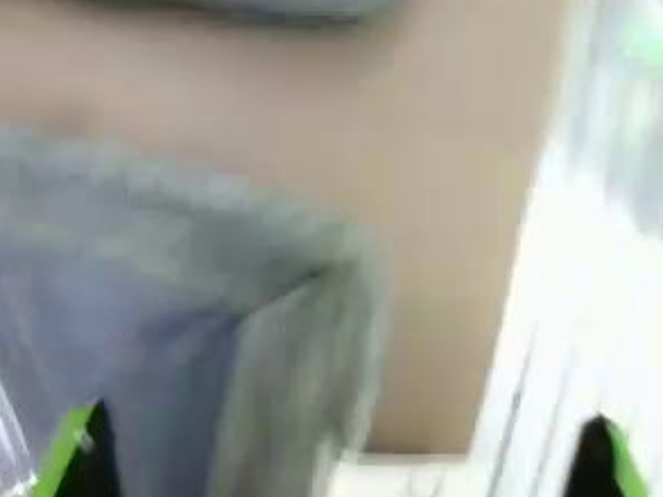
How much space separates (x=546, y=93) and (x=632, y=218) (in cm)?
20.2

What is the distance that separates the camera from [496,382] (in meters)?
0.515

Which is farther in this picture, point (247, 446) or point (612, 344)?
point (612, 344)

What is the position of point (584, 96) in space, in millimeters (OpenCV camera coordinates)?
(166, -99, 514)

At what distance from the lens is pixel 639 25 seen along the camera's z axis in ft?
1.696

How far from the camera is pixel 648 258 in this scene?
1.752ft

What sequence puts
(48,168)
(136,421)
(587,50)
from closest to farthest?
(48,168) < (136,421) < (587,50)

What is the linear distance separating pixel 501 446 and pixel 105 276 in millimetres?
302

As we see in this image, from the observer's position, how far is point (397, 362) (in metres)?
0.354

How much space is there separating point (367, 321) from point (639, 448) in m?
0.358

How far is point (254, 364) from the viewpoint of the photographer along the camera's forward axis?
0.331 metres

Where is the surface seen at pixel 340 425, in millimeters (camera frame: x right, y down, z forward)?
(3, 59, 270)

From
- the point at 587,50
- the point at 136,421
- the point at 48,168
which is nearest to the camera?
the point at 48,168

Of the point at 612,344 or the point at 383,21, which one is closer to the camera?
the point at 383,21

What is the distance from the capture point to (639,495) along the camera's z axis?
0.115 meters

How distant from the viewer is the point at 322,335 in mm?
324

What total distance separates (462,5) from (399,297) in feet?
0.435

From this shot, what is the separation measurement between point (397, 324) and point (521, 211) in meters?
0.076

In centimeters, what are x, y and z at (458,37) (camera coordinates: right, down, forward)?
(5.7, -9.3, 35.3)

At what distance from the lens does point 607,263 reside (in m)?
0.527

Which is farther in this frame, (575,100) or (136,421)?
(575,100)

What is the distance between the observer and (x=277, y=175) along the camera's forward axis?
341 millimetres

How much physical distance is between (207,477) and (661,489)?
14.30 inches
